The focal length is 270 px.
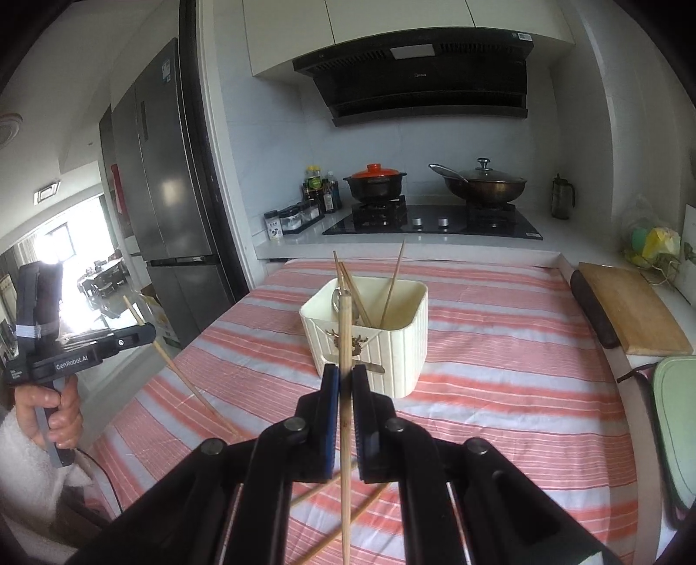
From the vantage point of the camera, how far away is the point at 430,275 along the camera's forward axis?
660 millimetres

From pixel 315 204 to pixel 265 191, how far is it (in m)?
0.249

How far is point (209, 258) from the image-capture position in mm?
1031

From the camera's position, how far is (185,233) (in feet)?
3.358

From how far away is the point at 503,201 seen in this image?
744 millimetres

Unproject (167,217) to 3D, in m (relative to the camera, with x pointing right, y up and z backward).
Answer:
(-0.839, 0.394, -1.027)

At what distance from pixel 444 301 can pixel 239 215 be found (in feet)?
2.440

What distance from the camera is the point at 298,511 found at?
0.230 m

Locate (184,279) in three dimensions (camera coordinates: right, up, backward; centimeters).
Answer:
(-81.9, 10.5, -120.3)

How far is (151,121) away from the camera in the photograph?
30.38 inches

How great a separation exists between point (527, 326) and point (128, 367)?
2763mm

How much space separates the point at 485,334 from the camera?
42.7cm

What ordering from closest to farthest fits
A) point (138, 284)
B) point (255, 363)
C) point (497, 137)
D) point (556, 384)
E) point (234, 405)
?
point (556, 384), point (234, 405), point (255, 363), point (497, 137), point (138, 284)

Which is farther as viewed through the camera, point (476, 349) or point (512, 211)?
point (512, 211)

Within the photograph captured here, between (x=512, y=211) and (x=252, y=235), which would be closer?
(x=512, y=211)

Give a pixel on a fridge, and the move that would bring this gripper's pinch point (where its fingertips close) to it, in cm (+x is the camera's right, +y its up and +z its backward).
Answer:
(174,182), offset (-72.4, 53.9, -76.7)

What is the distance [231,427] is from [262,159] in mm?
981

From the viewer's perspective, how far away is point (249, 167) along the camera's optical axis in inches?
34.72
